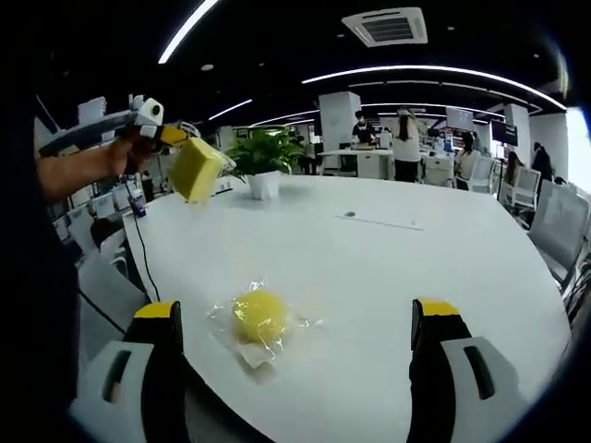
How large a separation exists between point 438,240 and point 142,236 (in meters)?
1.08

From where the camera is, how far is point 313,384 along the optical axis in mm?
168

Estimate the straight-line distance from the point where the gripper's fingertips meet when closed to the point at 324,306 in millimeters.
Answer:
190

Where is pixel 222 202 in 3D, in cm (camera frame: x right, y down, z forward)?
(-40.0, -8.4, 98.7)

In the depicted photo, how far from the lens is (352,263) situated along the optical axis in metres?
0.39

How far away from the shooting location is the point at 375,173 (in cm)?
297.5

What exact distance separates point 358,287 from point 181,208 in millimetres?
1074

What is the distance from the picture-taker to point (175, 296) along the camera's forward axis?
0.33 metres

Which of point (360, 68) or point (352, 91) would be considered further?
point (352, 91)

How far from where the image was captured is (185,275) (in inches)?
15.74

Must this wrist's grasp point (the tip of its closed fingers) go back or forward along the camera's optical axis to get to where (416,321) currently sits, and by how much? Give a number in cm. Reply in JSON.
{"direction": "back", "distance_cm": 4.9}

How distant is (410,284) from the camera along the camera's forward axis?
0.30m

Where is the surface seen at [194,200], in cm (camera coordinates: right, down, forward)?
(-16.0, -2.8, 27.4)

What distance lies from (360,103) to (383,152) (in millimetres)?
2962

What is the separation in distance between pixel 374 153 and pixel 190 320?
3.14 m

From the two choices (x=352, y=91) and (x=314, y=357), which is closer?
(x=314, y=357)

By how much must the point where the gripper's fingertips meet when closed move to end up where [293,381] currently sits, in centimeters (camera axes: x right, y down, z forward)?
(-1.6, 14.3, 4.7)

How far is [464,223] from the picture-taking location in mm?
456

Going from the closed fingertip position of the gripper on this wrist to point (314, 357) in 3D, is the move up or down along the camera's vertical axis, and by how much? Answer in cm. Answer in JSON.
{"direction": "down", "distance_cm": 12.7}

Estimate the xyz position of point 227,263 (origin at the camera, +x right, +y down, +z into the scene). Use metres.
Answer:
(-0.167, 0.109, 0.441)

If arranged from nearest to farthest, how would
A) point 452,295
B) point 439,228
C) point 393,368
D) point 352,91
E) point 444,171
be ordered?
point 393,368
point 452,295
point 439,228
point 444,171
point 352,91

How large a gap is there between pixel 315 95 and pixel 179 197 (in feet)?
16.75

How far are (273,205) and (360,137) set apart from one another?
12.062ft

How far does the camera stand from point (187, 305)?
0.31 meters

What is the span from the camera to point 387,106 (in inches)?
193.28

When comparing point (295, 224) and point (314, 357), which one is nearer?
point (314, 357)

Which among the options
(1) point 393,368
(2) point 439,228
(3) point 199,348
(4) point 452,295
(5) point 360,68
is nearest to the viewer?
(1) point 393,368
